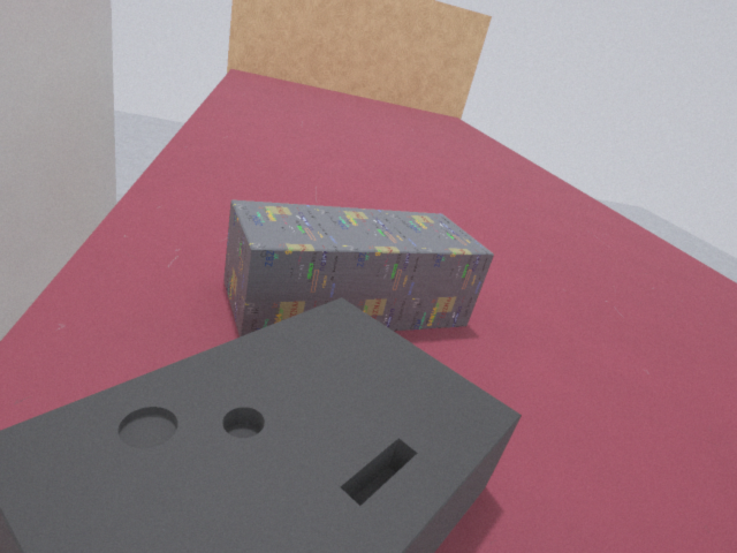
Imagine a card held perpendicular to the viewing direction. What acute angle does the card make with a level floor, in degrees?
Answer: 63
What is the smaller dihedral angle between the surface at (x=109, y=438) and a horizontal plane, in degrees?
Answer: 0
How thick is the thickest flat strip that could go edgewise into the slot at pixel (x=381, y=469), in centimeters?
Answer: 0.9
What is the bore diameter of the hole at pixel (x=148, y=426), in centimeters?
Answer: 1.8
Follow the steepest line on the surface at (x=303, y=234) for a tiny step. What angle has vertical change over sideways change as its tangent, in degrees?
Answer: 0
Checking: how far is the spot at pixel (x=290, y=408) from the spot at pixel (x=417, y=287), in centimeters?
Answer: 15.5
